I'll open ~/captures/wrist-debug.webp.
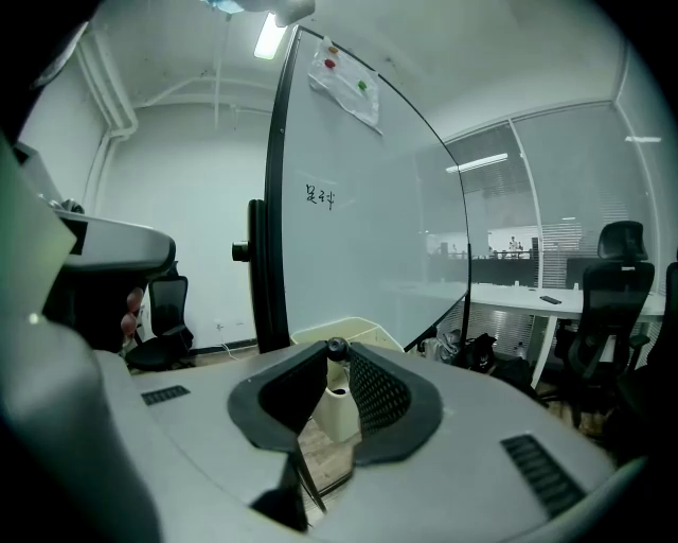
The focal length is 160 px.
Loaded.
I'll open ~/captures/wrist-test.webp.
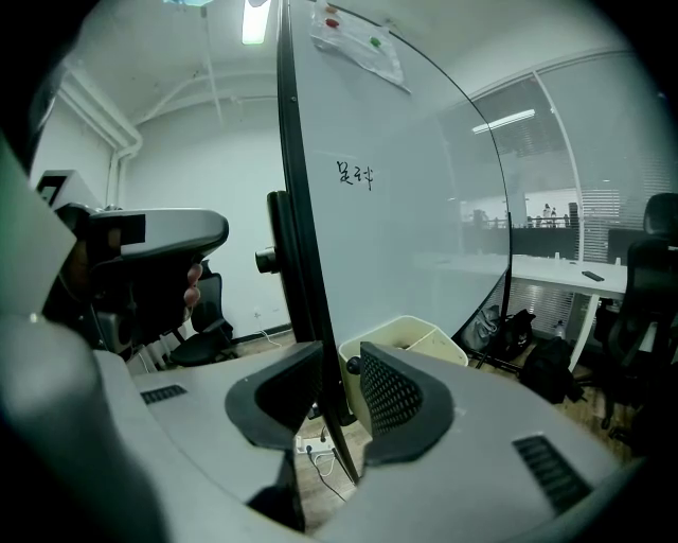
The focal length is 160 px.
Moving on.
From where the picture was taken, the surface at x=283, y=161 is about 13.1 cm away.
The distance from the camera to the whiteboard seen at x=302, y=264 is 13.7 cm.
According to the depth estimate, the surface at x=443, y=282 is 26.8 cm from the camera.
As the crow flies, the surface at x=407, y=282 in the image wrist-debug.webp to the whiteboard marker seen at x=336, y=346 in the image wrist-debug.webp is 31.1 cm.
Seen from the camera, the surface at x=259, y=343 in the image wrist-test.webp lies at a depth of 175.4 cm.
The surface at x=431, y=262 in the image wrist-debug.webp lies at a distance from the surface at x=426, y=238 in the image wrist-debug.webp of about 8.4 cm.
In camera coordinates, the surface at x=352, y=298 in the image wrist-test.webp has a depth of 17.0 cm.
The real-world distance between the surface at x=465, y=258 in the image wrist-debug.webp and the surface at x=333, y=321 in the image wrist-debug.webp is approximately 101.1 cm.
